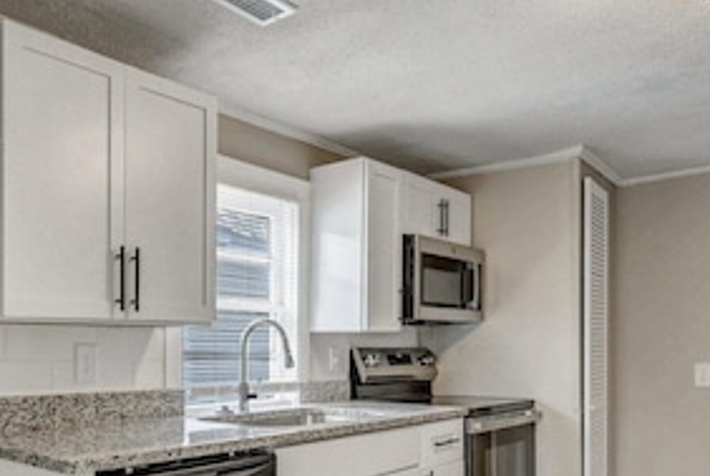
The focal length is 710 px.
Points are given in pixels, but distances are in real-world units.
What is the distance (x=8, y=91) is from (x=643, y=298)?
4.01 m

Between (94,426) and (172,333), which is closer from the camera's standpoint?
(94,426)

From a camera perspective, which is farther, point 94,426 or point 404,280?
point 404,280

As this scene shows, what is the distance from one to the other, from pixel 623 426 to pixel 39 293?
392 centimetres

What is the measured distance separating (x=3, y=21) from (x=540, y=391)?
3201mm

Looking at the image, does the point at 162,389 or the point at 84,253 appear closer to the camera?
the point at 84,253

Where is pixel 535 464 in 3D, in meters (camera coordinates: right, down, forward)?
(0.94, 1.24, 3.89)

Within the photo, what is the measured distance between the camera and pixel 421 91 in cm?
310

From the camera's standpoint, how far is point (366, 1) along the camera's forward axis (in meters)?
2.31

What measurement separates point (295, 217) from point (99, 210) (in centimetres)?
155

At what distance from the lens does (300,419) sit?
9.59 ft

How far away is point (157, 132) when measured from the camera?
2.26 m

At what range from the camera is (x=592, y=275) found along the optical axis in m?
4.17

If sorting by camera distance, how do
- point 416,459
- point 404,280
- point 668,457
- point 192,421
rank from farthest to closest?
point 668,457
point 404,280
point 416,459
point 192,421

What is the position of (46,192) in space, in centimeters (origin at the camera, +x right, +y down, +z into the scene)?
(-87, -13, 190)

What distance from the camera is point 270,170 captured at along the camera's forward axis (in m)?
3.33

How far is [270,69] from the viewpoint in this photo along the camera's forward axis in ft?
9.03

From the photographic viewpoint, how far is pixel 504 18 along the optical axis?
250cm

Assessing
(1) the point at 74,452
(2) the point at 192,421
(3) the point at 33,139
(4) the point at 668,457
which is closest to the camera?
(1) the point at 74,452

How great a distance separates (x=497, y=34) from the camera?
261 centimetres

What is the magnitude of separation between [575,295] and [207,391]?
2076 millimetres

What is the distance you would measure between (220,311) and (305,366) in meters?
0.61

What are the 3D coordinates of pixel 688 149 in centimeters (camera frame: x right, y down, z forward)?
(171, -42, 425)
